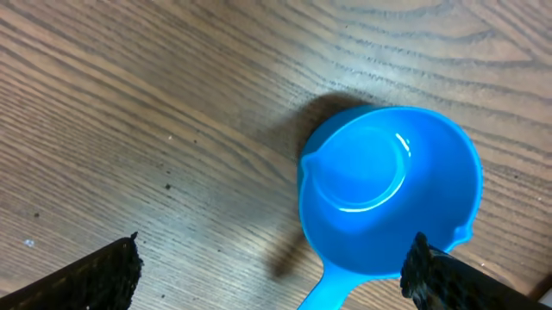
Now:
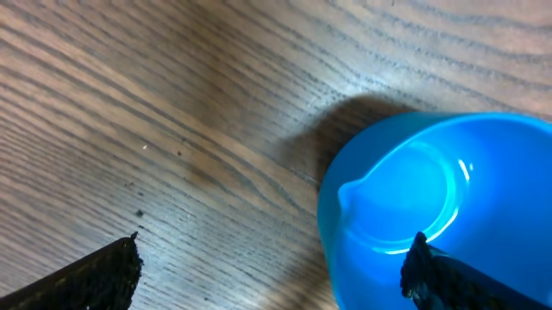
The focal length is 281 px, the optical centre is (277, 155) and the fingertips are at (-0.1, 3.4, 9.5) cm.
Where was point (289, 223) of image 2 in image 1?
[278, 191]
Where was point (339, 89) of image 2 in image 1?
[310, 90]
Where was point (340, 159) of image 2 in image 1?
[310, 141]
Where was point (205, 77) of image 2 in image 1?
[213, 86]
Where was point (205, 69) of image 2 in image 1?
[212, 80]
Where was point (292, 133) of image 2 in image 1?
[277, 123]
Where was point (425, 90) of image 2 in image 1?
[375, 88]
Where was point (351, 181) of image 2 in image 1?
[309, 153]
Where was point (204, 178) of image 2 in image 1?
[214, 159]
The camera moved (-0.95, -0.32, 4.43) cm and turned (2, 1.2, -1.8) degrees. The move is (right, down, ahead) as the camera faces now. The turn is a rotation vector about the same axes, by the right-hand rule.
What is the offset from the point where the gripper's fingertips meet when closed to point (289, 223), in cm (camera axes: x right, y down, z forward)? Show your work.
In image 1: (278, 191)
Lens distortion: small
With the camera's turn undone = (278, 191) rotated by (-2, -1.2, 1.8) degrees = (271, 201)
Shift in y = 201 − 223 = -22 px
Pixels from centre = 201 − 155 = 46 px
Depth = (focal length × move down − pixels from centre × move ahead) / shift = (281 × (-0.32) − 46 × 4.43) / (-22) = (-89.92 − 203.78) / (-22) = -293.7 / (-22) = 13.3 cm
Right of the camera = (x − centre x) × depth / focal length = (289 − 277) × 13.3 / 281 = 0.6 cm
Down from the camera = (y − centre y) × depth / focal length = (223 − 155) × 13.3 / 281 = 3.2 cm
Offset = (right, down, depth) − fingertips = (0.6, 3.2, 13.3) − (-0.1, 3.4, 9.5) = (0.7, -0.2, 3.8) cm
Is that point where the fingertips would close? no
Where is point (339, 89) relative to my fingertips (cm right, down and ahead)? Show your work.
In image 1: (310, 90)
Lens distortion: small
With the camera's turn undone = (310, 90) rotated by (-2, -1.2, 1.8) degrees = (306, 101)
Shift in x = 306 − 339 = -33 px
Pixels from centre = 306 − 277 = 29 px
Depth = (focal length × move right − pixels from centre × move ahead) / shift = (281 × (-0.95) − 29 × 4.43) / (-33) = (-266.95 − 128.47) / (-33) = -395.42 / (-33) = 12.0 cm
Right of the camera = (x − centre x) × depth / focal length = (339 − 277) × 12.0 / 281 = 2.6 cm
Down from the camera = (y − centre y) × depth / focal length = (89 − 155) × 12.0 / 281 = -2.8 cm
Offset = (right, down, depth) − fingertips = (2.6, -2.8, 12.0) − (-0.1, 3.4, 9.5) = (2.7, -6.2, 2.5) cm
Is that point where the fingertips would close? no
